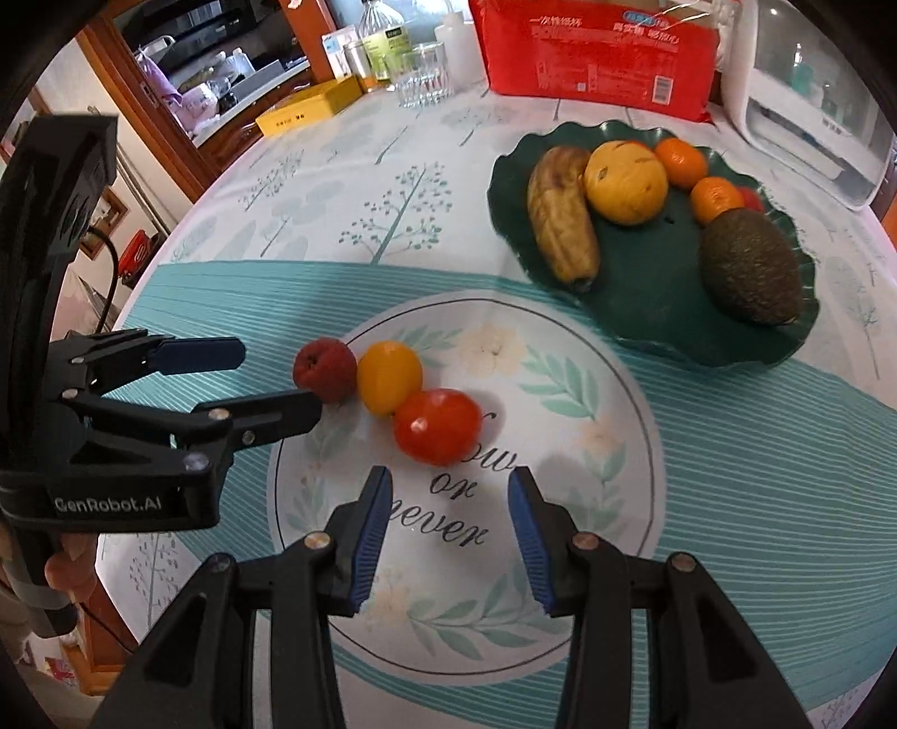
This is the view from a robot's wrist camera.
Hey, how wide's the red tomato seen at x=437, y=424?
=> 0.036 m
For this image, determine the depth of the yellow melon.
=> 0.145 m
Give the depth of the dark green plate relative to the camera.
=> 0.159 m
